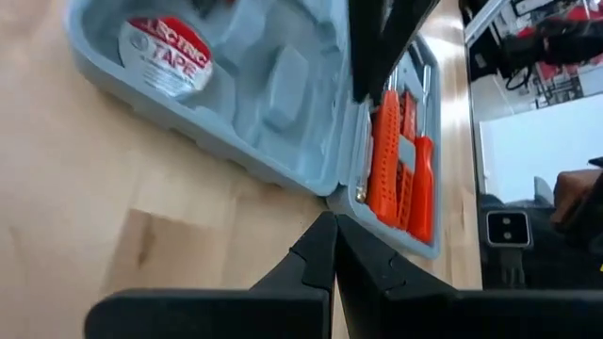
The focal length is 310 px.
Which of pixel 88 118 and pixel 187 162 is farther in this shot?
pixel 187 162

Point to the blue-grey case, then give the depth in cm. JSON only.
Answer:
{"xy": [282, 94], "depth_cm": 14.7}

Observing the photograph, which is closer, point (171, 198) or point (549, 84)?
point (171, 198)

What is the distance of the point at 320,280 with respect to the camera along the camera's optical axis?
0.201 ft

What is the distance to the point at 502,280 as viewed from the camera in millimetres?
360

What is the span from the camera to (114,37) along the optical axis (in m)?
0.096

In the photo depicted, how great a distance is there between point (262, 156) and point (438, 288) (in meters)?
0.084

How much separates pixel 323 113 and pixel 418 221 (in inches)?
4.20

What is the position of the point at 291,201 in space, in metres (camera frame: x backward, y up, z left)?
(-0.156, -0.015, 0.006)

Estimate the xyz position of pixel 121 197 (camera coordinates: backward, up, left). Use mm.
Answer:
(-103, -8, 62)

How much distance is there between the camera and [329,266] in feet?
0.223

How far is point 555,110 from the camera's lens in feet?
9.514

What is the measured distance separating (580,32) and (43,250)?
2.888 ft

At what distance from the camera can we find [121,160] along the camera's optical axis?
0.105m

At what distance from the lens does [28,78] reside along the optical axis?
0.092 m

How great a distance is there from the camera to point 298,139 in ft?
0.518

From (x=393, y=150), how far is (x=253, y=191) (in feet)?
0.353

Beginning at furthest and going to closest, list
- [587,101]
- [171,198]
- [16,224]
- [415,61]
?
[587,101] → [415,61] → [171,198] → [16,224]
